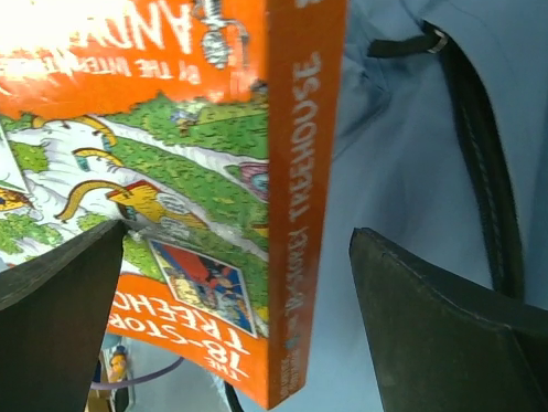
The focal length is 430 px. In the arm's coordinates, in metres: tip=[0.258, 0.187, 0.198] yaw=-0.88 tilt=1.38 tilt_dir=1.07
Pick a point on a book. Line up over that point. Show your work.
Book: at (129, 66)
Going straight down, the gripper lands at: (235, 229)
Error right in the image ≈ 0.047 m (measured in the arm's xy plane; from this camera angle, the point appears left of the landing spot)
Error up in the image ≈ 0.024 m
Image right, in the arm's axes = (cos(yaw), sin(yaw)) = (cos(-0.88), sin(-0.88)) = (0.637, -0.771)
Image up, in the arm's axes = (-sin(yaw), cos(yaw)) = (0.771, 0.637)
Move = error right * image right + error up * image up = 0.047 * (0.637, -0.771) + 0.024 * (0.771, 0.637) = (0.048, -0.021) m
Goal = tip + move = (0.258, 0.187) + (0.048, -0.021) = (0.306, 0.166) m
Length of the move = sqrt(0.048^2 + (-0.021)^2) = 0.052 m
Lined up already (within 0.02 m)? 0.052 >= 0.02, so no
